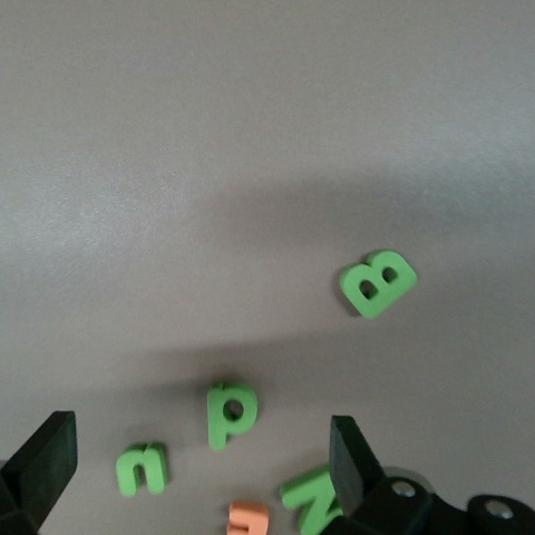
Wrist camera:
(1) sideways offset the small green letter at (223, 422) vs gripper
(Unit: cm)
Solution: I'd say 0.7 cm right.
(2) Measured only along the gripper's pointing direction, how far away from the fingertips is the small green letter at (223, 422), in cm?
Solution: Close to 4.8 cm.
